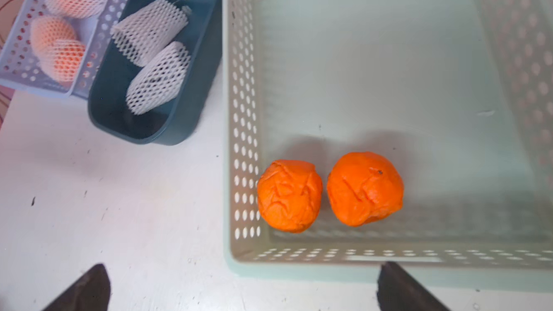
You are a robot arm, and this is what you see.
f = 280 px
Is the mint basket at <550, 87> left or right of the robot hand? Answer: Right
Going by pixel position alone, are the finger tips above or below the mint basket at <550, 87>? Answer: Below
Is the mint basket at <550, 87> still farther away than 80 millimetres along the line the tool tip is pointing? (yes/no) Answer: Yes
